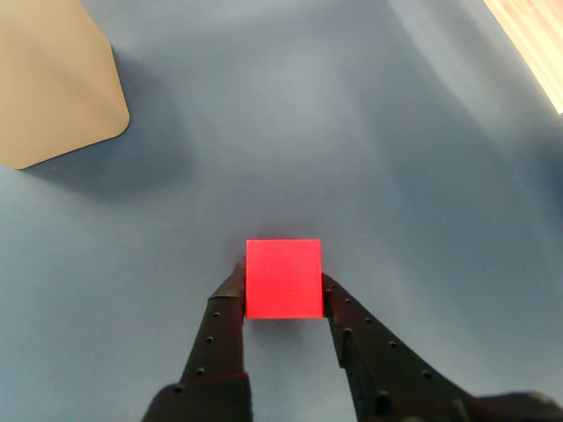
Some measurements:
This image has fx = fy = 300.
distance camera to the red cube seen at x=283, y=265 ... 13.3 cm
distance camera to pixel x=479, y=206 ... 18.1 cm
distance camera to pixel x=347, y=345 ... 9.8 cm
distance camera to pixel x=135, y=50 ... 20.0 cm
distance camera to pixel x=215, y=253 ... 17.1 cm
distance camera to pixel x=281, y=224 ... 17.6 cm
